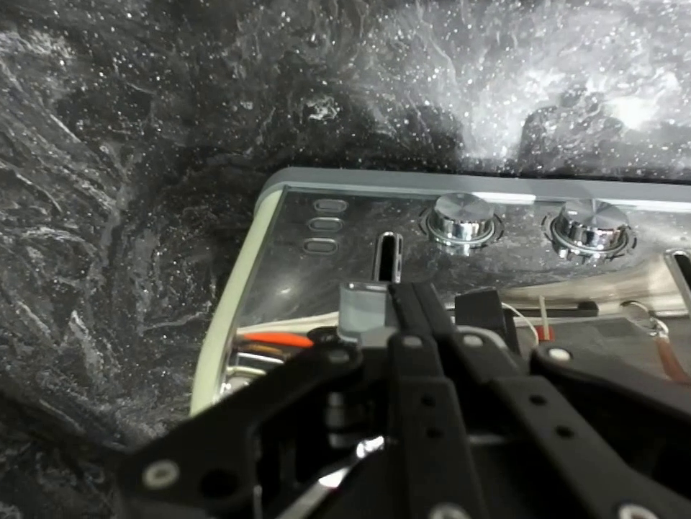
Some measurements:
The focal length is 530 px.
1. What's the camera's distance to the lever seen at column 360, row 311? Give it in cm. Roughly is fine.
18 centimeters
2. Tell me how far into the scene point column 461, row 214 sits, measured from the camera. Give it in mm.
251 millimeters
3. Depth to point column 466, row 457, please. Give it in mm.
81 millimeters
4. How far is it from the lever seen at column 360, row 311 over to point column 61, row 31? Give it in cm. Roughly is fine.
23 centimeters
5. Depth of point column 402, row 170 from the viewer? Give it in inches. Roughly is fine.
12 inches
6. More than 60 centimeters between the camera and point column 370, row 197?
no
